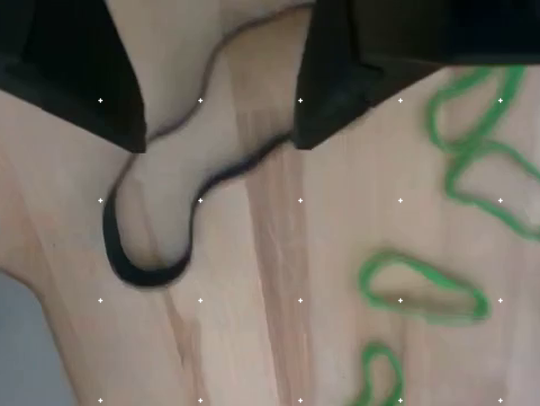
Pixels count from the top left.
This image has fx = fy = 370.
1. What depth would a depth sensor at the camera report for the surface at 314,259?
17.7cm
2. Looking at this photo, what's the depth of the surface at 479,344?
20.8cm
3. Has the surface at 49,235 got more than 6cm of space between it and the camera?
yep
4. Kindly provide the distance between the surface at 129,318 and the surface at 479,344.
19.1cm
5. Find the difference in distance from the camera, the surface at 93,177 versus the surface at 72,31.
8.3cm
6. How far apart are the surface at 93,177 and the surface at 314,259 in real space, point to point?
10.7cm
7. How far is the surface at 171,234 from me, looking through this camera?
16.3cm
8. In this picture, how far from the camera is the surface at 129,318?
17.3cm
